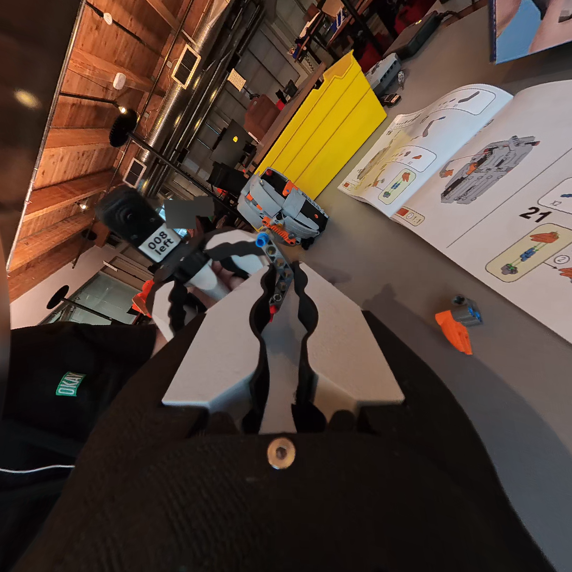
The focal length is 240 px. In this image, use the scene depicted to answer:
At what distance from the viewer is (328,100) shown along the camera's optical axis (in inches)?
14.02

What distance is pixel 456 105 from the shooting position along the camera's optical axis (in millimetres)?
213

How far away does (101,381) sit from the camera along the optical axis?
35.0 cm

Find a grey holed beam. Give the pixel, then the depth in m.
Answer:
[280, 264], 0.136 m

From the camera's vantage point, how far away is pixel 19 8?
184.1 centimetres

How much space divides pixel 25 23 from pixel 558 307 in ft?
11.470

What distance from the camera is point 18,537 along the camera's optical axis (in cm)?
22.8

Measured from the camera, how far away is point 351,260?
0.831ft

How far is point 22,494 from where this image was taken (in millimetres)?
244

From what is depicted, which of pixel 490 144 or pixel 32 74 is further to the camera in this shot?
pixel 32 74

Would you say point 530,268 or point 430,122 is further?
point 430,122

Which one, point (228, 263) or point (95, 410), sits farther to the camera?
point (95, 410)

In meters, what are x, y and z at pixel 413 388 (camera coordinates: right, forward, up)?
(0.036, 0.067, -0.029)

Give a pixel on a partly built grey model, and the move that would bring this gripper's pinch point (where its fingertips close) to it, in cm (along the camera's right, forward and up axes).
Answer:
[281, 204], offset (-0.4, 15.8, 9.2)

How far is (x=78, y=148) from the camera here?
4121mm

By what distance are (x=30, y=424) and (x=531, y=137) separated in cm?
53.9

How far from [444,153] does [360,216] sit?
97 mm

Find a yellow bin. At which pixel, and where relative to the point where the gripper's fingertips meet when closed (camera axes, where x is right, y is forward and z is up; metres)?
[325, 130], offset (0.064, 0.227, 0.234)

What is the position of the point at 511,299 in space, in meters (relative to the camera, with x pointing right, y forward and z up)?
(0.114, 0.121, -0.007)

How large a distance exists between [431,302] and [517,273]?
0.044m
